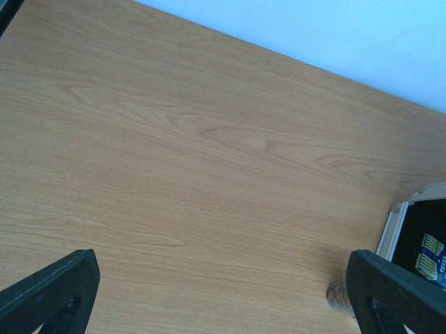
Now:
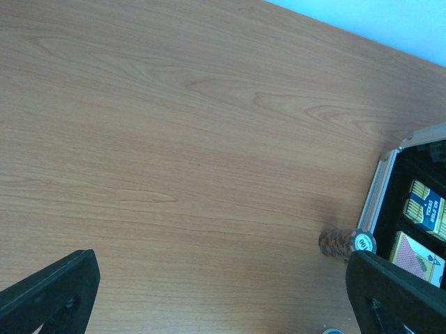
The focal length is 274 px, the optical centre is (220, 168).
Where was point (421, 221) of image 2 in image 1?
[434, 278]
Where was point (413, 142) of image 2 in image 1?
[425, 196]
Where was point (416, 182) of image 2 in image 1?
[429, 236]
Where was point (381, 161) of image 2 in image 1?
[392, 213]
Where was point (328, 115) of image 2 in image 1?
[339, 165]
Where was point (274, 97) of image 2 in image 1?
[286, 146]
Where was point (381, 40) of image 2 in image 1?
[392, 91]
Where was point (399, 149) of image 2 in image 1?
[410, 202]
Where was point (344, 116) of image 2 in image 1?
[355, 166]
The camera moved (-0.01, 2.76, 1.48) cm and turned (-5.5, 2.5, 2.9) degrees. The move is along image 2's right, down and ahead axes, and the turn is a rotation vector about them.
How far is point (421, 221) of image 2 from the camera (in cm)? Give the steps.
Same point in image 1: (434, 278)
Lens distortion: small
Corrected for the turn = (434, 278) rotated by (5.5, -2.5, -2.9) degrees = (414, 236)
Shift in y = 236 - 221 = 15 px
Pixels from centre = 236 - 168 = 68 px
Depth = (focal length × move down - pixels from centre × move ahead) / shift = (274 × 2.76 - 68 × 1.48) / 15 = (756.24 - 100.64) / 15 = 655.6 / 15 = 43.7 cm
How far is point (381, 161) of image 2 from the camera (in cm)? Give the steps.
Same point in image 1: (392, 213)
Lens distortion: small
Corrected for the turn = (392, 213) rotated by (5.5, -2.5, -2.9) degrees = (376, 177)
Shift in y = 177 - 161 = 16 px
Pixels from centre = 177 - 168 = 9 px
Depth = (focal length × move down - pixels from centre × move ahead) / shift = (274 × 2.76 - 9 × 1.48) / 16 = (756.24 - 13.32) / 16 = 742.92 / 16 = 46.4 cm
